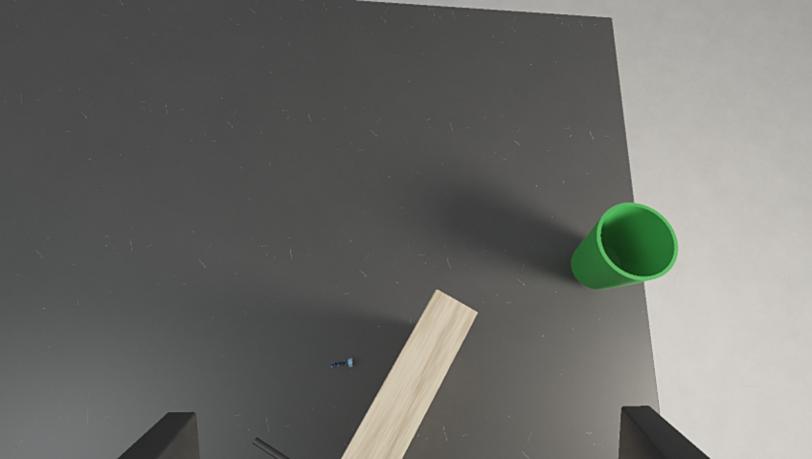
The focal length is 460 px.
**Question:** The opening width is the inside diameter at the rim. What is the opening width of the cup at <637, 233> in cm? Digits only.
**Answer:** 6.0

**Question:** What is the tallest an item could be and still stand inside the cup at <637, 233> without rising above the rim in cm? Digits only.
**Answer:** 7.4

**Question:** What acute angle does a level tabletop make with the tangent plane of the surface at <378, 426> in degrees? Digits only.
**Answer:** 0

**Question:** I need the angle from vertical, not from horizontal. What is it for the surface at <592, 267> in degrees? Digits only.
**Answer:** 7

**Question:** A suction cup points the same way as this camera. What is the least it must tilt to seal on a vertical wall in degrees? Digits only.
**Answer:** 71

